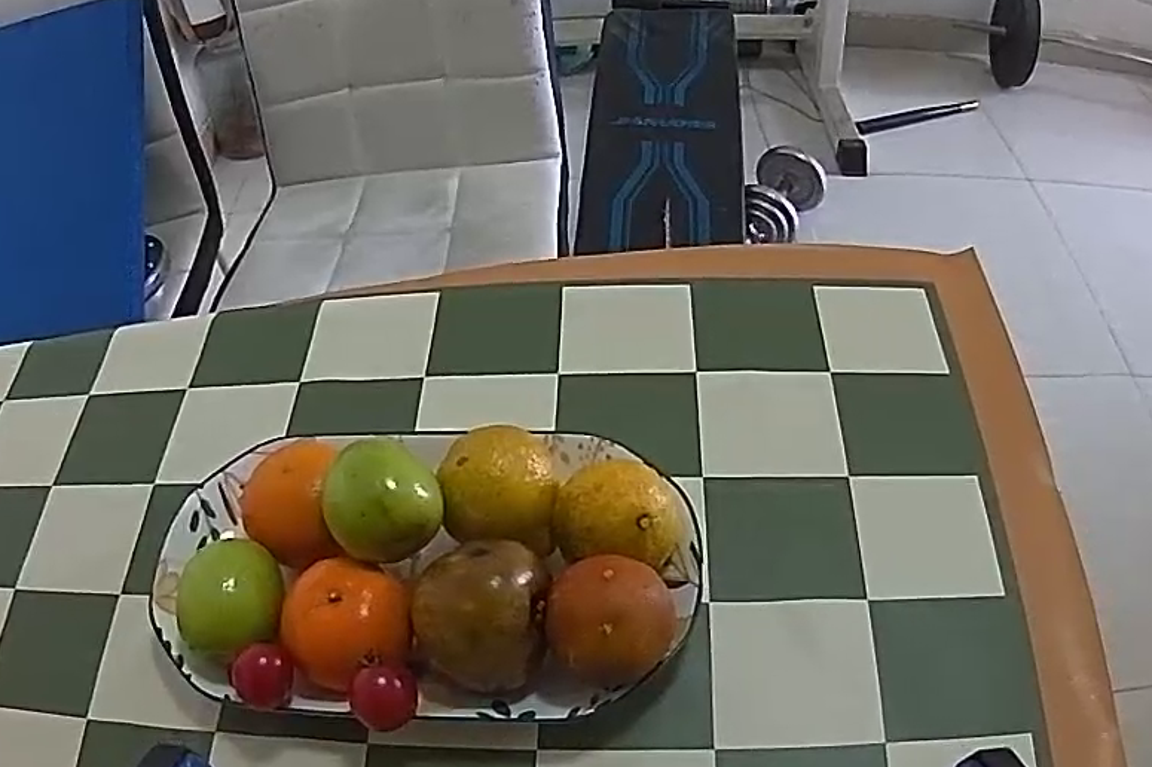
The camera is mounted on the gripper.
Operator: Is the darker orange or the oval plate the nearer one?
Robot: The closer one is the darker orange.
Operator: What's the dull brownish-green fruit's width? No need to be exact.
Robot: Roughly 5 centimeters.
Operator: Quick one: is the darker orange under 3 centimeters wide?
Robot: No.
Operator: Camera-to-green apple range? No need to be exact.
Robot: Looks like 40 centimeters.
